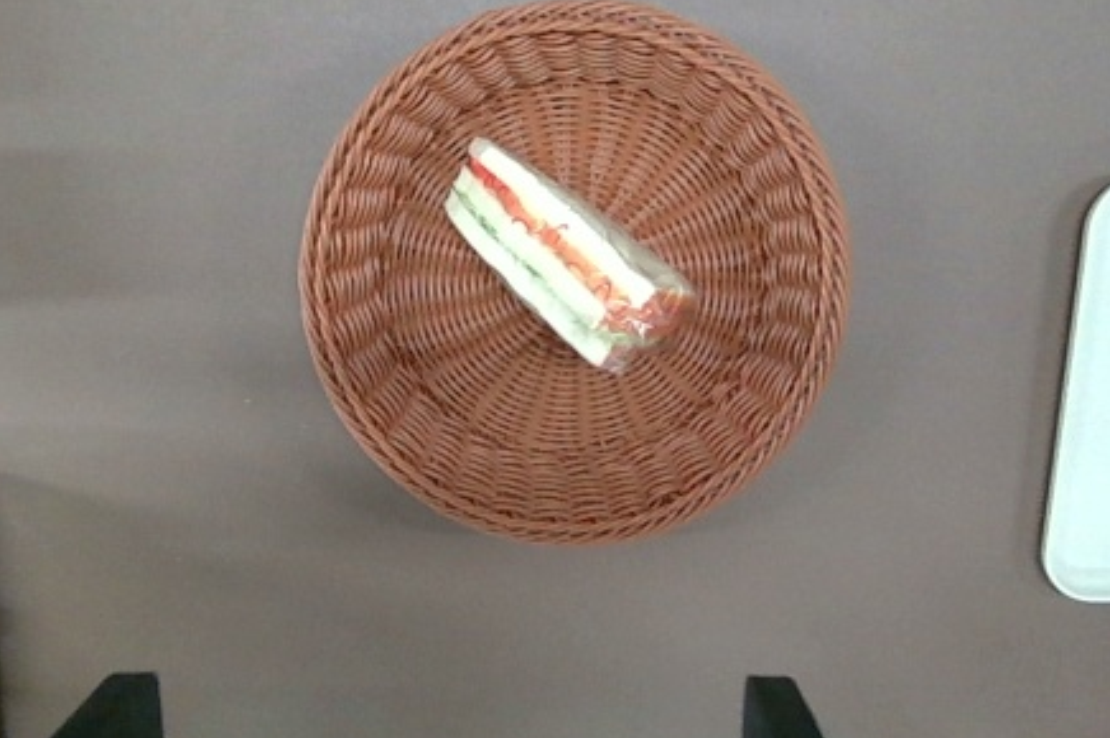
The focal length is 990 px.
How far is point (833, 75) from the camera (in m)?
0.556
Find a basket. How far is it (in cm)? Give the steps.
Pixel: (637, 108)
Edges: (383, 463), (770, 77)
Size in pixels = sqrt((770 - 383)^2 + (463 - 77)^2) = 547 px
Actual size ≈ 29.1 cm
Depth = focal length * actual size / size in pixels = 990 * 29.1 / 547 = 52.7 cm
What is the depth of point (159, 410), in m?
0.602
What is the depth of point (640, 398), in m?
0.585
